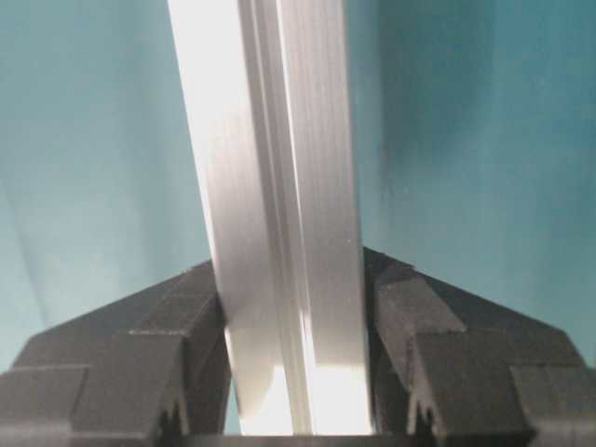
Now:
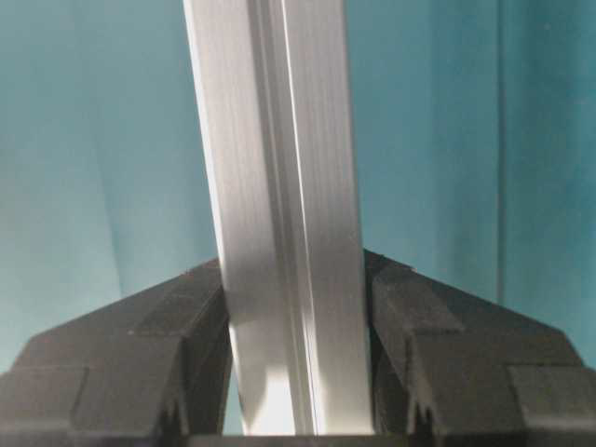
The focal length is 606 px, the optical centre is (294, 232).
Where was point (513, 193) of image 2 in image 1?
out of view
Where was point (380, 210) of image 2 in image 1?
[428, 220]
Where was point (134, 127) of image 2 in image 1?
[46, 89]
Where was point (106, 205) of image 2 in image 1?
[15, 206]
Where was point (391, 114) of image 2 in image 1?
[455, 73]
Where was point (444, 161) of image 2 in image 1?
[534, 149]
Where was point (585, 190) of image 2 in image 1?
out of view
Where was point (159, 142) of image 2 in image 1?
[88, 114]
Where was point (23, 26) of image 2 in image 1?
out of view
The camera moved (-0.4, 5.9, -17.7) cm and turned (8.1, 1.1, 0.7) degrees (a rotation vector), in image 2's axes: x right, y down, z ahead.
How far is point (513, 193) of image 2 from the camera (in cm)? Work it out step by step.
Same point in image 1: out of view, so can't triangulate
Depth ≈ 50.8 cm
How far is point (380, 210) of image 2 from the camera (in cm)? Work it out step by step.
Same point in image 1: (428, 220)
Lens distortion: small
With the camera's turn undone = (428, 220) rotated by (-8.1, -1.1, -0.7) degrees = (417, 304)
Parallax in y = 304 - 210 = 94 px
Pixels from centre = 304 - 232 = 72 px
Depth = (focal length × move down - pixels from centre × move ahead) / parallax = (606 × 5.9 - 72 × (-17.7)) / 94 = (3575.4 - (-1274.4)) / 94 = 4849.8 / 94 = 51.6 cm
